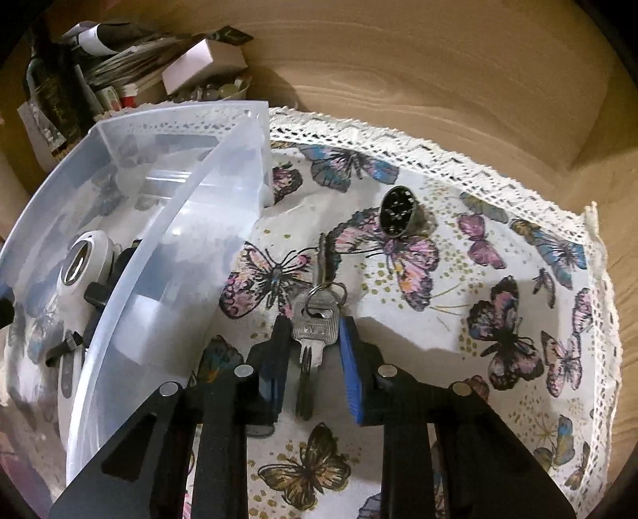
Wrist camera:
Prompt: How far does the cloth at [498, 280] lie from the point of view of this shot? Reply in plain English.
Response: Depth: 14.1 cm.

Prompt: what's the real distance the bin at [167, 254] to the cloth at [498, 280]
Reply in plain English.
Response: That's roughly 19.7 cm.

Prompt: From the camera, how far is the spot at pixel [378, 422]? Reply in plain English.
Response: 6.4 cm or so.

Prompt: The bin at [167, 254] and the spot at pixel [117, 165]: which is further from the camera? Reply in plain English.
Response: the spot at pixel [117, 165]

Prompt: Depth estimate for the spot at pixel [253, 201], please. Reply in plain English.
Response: About 14.7 cm from the camera.

